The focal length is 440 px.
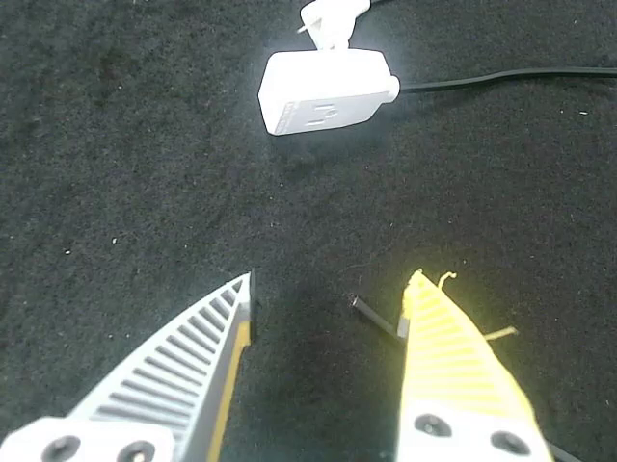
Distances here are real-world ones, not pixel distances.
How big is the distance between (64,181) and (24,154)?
0.065 ft

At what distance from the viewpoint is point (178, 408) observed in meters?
0.080

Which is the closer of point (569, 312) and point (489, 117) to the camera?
point (569, 312)

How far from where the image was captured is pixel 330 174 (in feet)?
0.641

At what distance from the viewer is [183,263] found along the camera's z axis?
173 mm

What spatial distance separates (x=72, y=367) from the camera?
155mm

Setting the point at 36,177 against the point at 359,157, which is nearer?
the point at 36,177

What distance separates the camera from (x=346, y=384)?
16.9 cm

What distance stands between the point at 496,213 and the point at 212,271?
13.1 centimetres

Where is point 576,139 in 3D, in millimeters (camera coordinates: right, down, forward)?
(143, -44, 226)

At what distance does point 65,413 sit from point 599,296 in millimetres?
224

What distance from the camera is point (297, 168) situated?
194 mm

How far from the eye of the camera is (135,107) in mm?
190

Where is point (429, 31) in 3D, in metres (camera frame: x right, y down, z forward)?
(0.070, -0.102, 0.232)

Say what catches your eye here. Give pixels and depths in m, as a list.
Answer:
- rounded slotted block (323, 92): 0.172 m

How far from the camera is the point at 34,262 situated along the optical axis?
0.164 meters

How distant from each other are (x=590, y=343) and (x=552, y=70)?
0.469 feet

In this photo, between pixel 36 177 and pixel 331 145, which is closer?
pixel 36 177
